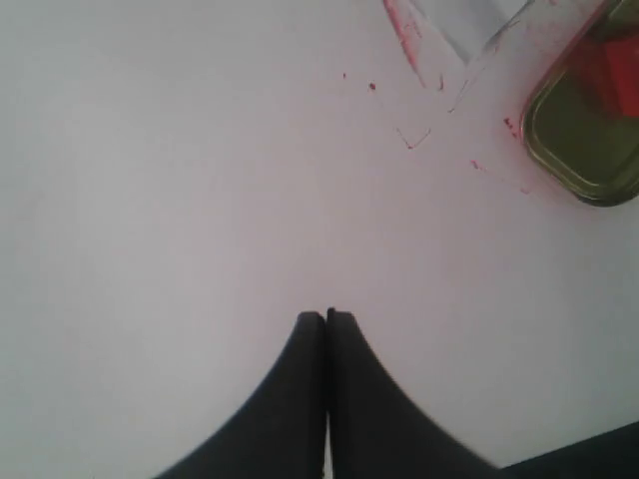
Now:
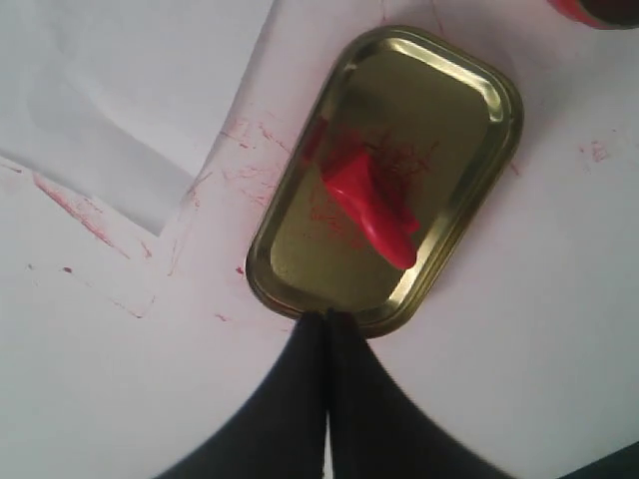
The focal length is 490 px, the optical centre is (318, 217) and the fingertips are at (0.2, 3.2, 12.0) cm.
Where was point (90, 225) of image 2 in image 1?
[407, 46]
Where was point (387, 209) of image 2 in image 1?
out of view
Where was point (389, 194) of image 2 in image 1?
out of view
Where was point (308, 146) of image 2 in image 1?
[599, 18]
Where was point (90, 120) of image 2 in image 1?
out of view
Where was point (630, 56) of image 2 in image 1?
out of view
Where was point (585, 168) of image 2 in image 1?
out of view
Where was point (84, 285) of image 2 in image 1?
[378, 105]
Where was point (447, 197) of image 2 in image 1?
out of view
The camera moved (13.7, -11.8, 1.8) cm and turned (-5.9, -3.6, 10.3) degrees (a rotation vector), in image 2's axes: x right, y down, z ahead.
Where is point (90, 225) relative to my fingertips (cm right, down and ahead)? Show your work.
In image 1: (407, 46)
Lens distortion: small
Corrected for the turn = (407, 46) rotated by (5.9, 3.6, -10.3) degrees = (405, -32)
Shift in x = 405 - 90 = 315 px
Pixels from centre = 405 - 318 = 87 px
Depth = (focal length * move right - pixels from centre * move ahead) / shift = (490 * 13.7 - 87 * 1.8) / 315 = (6713 - 156.6) / 315 = 6556.4 / 315 = 20.8 cm
Right of the camera = (x - centre x) * depth / focal length = (90 - 318) * 20.8 / 490 = -9.7 cm
Down from the camera = (y - centre y) * depth / focal length = (225 - 217) * 20.8 / 490 = 0.3 cm
From the fingertips = (right, down, depth) - fingertips = (-9.7, 0.3, 20.8) - (0.2, 3.2, 12.0) = (-9.9, -2.9, 8.8) cm
Between the fingers? no
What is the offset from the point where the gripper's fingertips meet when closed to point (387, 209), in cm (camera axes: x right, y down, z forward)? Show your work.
In image 1: out of view, so can't triangulate
Depth by eye ~ 17.5 cm
Right of the camera = (x - centre x) * depth / focal length = (387 - 318) * 17.5 / 490 = 2.5 cm
Down from the camera = (y - centre y) * depth / focal length = (209 - 217) * 17.5 / 490 = -0.3 cm
From the fingertips = (right, down, depth) - fingertips = (2.5, -0.3, 17.5) - (0.2, 3.2, 12.0) = (2.3, -3.5, 5.5) cm
Between the fingers? no
